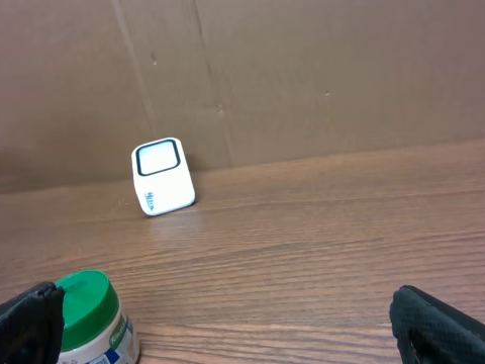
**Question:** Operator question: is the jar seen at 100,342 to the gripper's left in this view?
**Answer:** yes

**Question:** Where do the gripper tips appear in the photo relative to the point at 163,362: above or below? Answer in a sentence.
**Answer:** The gripper tips appear above the point at 163,362 in the photo.

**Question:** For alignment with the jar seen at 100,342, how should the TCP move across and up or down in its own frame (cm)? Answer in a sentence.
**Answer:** To line the gripper up with the jar seen at 100,342 in its own frame, it should move 10.7 cm to the left and 15.0 cm down.

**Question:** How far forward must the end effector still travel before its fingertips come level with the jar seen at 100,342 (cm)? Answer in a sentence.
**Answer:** The gripper's remaining advance to be level with the jar seen at 100,342 is 10.7 cm.

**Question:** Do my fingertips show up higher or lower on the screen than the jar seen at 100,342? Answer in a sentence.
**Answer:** In the picture, the fingertips appear higher than the jar seen at 100,342.

